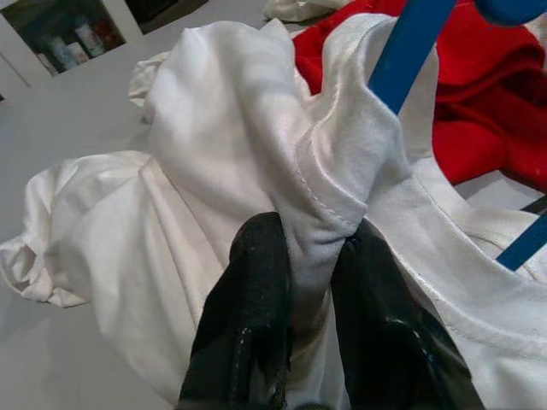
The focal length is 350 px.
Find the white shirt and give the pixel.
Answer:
(255, 145)

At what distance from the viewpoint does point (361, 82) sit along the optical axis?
0.069 meters

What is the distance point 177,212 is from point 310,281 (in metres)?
0.098

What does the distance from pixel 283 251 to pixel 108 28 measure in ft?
3.915

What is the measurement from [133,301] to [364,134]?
0.136 meters

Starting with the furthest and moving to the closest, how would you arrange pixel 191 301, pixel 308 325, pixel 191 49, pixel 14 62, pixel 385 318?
pixel 14 62, pixel 191 49, pixel 191 301, pixel 308 325, pixel 385 318

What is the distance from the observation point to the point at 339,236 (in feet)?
0.240

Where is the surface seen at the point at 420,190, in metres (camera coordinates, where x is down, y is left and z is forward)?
(-0.004, -0.039, 0.094)

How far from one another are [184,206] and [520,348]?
0.134m

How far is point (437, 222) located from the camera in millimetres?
100

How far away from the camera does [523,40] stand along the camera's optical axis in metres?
0.231

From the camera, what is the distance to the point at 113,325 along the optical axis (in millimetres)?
163

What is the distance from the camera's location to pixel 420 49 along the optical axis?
0.218 feet

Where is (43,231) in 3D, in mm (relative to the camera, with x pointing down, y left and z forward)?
(18, 174, 254)

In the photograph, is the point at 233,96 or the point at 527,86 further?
the point at 527,86

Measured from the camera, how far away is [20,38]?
2.851 ft

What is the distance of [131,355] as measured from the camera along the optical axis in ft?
0.517

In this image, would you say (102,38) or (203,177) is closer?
(203,177)
